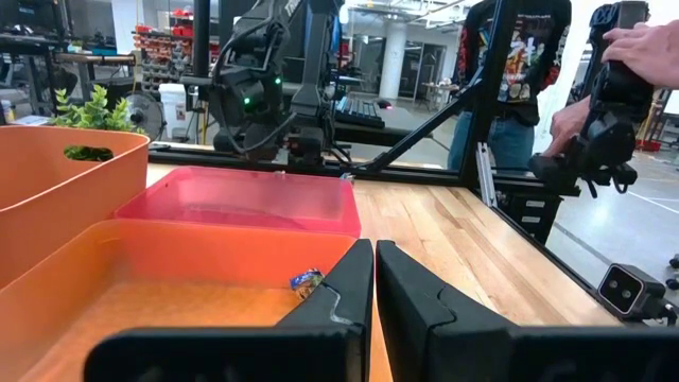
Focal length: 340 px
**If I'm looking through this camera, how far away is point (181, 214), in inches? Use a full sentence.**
The estimated depth of point (181, 214) from the camera is 19.4 inches.

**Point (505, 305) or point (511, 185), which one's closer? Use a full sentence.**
In the depth comparison of point (511, 185) and point (505, 305), the closer one is point (505, 305).

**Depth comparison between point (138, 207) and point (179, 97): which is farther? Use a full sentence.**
Seen from the camera, of point (138, 207) and point (179, 97) the further one is point (179, 97).

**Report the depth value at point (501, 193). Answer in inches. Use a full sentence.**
Point (501, 193) appears at a camera distance of 29.1 inches.

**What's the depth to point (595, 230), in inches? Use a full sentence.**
From the lens, point (595, 230) is about 94.1 inches away.

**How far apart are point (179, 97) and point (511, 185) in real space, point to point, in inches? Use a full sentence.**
As the crow flies, point (179, 97) to point (511, 185) is 116.0 inches.

